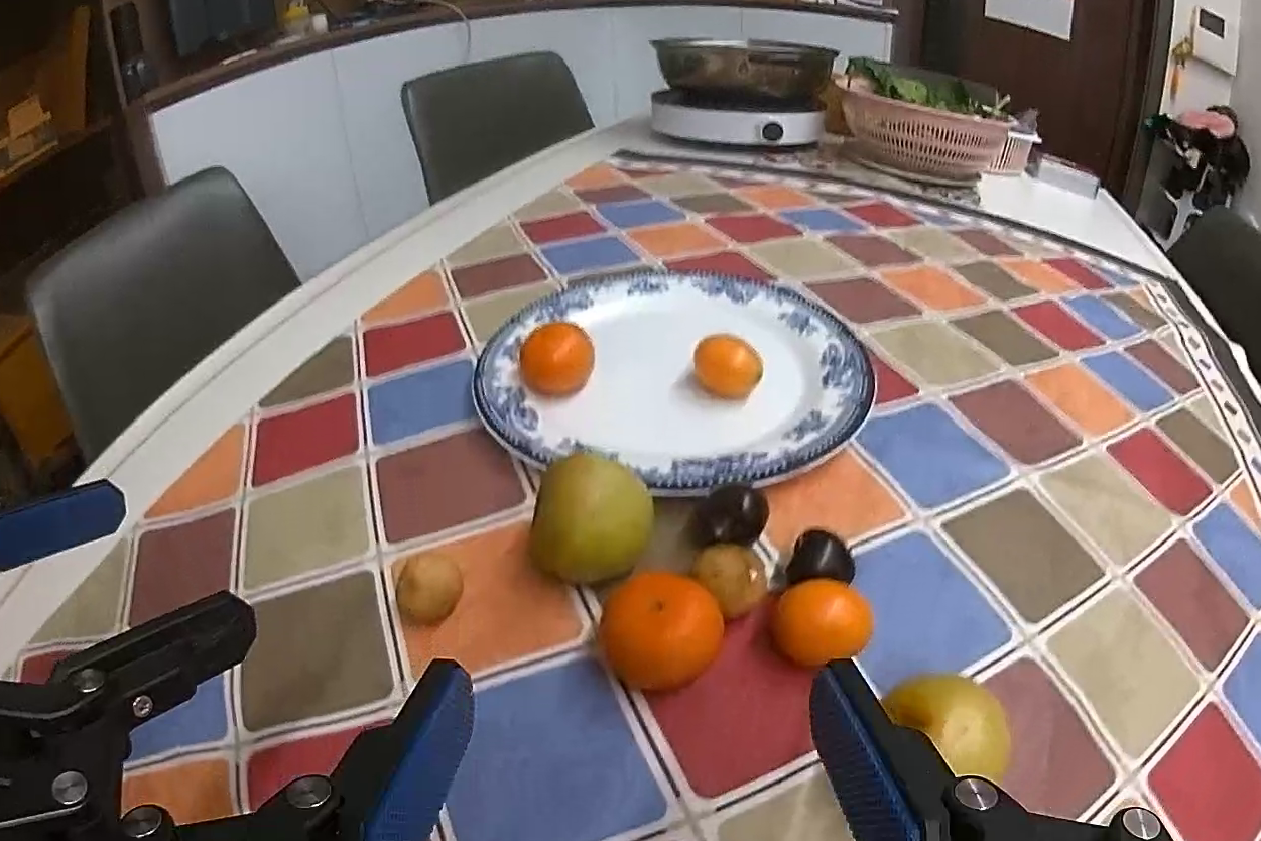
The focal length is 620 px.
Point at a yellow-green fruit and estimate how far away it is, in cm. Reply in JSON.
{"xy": [960, 714], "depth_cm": 14.9}
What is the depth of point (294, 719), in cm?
20.0
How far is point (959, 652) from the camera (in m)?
0.213
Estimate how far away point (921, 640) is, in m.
0.218
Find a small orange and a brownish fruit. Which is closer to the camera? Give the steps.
Small orange: at (662, 623), depth ≈ 19.4 cm
Brownish fruit: at (735, 578), depth ≈ 21.6 cm
Depths: 19.4 < 21.6
Closer: small orange
